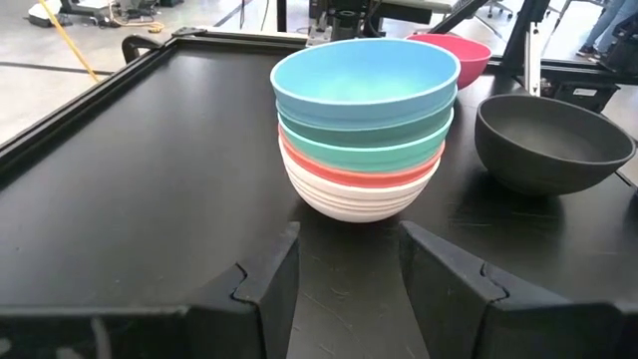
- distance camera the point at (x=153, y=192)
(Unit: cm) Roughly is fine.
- about 34 centimeters
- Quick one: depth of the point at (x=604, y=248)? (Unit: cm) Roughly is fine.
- about 31 centimeters
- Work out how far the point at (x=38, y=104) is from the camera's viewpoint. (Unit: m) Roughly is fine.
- about 2.15 meters
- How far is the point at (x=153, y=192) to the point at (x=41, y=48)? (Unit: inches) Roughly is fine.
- about 148 inches
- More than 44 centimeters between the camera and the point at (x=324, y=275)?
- no
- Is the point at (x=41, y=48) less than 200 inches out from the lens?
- yes
